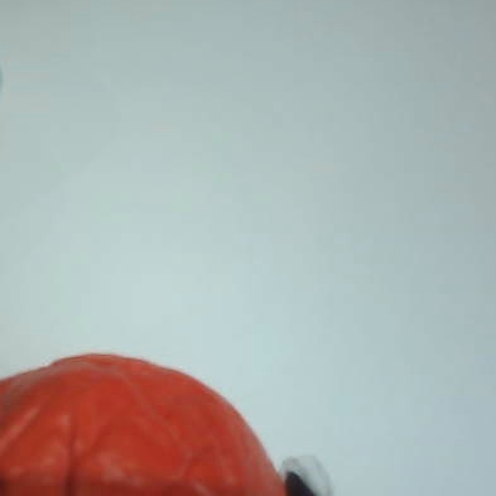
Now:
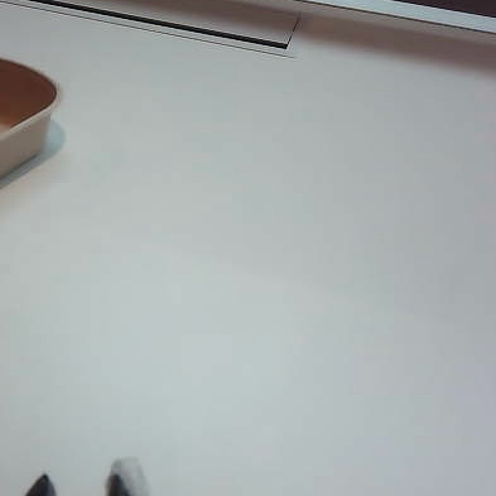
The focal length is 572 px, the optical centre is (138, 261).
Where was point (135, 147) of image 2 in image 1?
[144, 107]
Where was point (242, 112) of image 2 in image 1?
[366, 42]
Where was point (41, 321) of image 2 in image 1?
out of view
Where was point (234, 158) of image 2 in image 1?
[353, 138]
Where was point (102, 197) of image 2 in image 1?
[55, 223]
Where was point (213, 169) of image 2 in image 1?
[309, 163]
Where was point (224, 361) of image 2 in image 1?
out of view
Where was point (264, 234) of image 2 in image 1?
[442, 343]
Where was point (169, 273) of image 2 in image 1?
hidden
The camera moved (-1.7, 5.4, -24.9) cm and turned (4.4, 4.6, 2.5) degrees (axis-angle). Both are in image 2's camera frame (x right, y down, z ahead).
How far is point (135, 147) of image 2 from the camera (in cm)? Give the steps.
Same point in image 1: (144, 107)
Lens distortion: small
Without the rotation = (144, 107) rotated by (-4.4, -4.6, -2.5) degrees = (93, 154)
Parallax in x = 93 − 135 = -42 px
Pixels from centre = 93 − 138 = -45 px
Depth = (focal length × move right − pixels from centre × move ahead) ÷ parallax = (572 × (-1.7) − (-45) × (-24.9)) ÷ (-42) = (-972.4 − 1120.5) ÷ (-42) = -2092.9 ÷ (-42) = 49.8 cm
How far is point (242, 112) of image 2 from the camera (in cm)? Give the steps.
Same point in image 1: (366, 42)
Lens distortion: small
Without the rotation = (366, 42) rotated by (-4.4, -4.6, -2.5) degrees = (301, 88)
Parallax in x = 301 − 242 = 59 px
Pixels from centre = 301 − 138 = 163 px
Depth = (focal length × move right − pixels from centre × move ahead) ÷ parallax = (572 × (-1.7) − 163 × (-24.9)) ÷ 59 = (-972.4 − (-4058.7)) ÷ 59 = 3086.3 ÷ 59 = 52.3 cm
